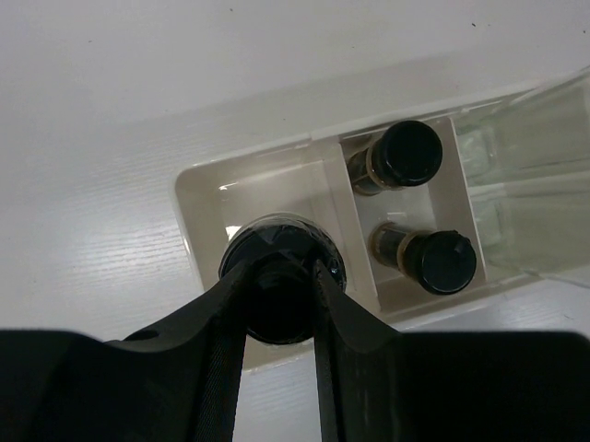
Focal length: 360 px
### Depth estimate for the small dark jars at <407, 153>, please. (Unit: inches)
roughly 8.7 inches

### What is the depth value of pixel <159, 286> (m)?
roughly 0.320 meters

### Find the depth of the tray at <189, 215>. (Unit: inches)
roughly 9.5 inches

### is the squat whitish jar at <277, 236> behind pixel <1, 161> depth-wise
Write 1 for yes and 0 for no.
0

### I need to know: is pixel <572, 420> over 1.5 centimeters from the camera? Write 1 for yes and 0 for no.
1

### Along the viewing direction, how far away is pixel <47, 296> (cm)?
roughly 31.3 centimeters

